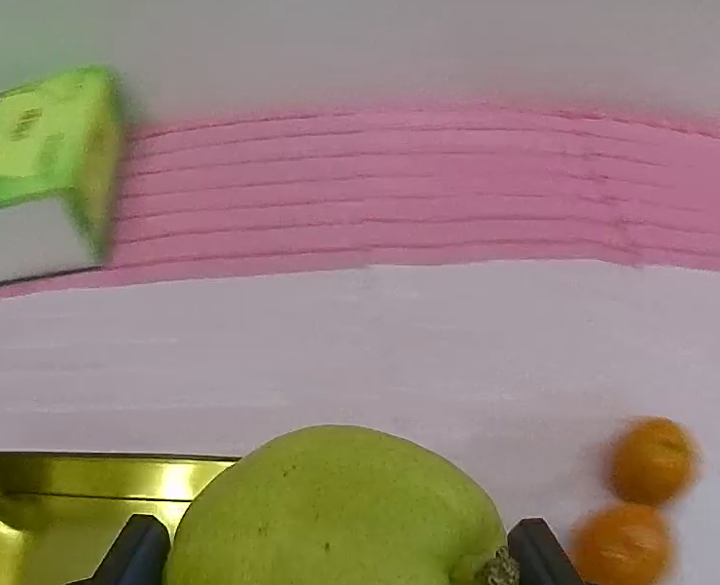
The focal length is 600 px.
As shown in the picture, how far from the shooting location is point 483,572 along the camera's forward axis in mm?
80

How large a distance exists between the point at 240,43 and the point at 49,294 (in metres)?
0.19

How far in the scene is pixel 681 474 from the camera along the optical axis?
20.9 cm

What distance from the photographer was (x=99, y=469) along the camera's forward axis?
19.8cm

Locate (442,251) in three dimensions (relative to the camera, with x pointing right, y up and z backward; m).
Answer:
(0.043, 0.022, -0.316)

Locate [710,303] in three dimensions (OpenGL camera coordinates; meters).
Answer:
(0.198, -0.001, -0.298)

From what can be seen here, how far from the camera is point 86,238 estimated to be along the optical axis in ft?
0.97

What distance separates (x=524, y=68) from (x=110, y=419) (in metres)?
0.33

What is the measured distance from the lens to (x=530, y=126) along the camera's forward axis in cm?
38.3

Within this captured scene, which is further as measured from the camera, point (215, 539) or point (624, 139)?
point (624, 139)

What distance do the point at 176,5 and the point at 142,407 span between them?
0.789 ft

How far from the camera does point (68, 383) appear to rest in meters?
0.27

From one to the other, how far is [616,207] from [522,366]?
0.14 m

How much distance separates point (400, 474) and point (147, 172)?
1.061 feet

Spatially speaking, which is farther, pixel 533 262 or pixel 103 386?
pixel 533 262

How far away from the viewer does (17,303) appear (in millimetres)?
298

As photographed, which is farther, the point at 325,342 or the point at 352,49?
the point at 352,49

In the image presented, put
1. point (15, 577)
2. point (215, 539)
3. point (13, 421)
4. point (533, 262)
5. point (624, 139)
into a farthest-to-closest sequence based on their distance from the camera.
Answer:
point (624, 139) > point (533, 262) > point (13, 421) > point (15, 577) > point (215, 539)

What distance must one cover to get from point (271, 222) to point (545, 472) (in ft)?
0.64

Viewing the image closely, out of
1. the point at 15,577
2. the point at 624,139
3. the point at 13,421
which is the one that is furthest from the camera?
the point at 624,139

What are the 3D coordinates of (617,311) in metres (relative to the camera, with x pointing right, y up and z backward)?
(0.134, -0.007, -0.291)

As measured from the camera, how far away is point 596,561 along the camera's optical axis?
7.60 inches

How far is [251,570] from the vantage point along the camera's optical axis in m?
0.08
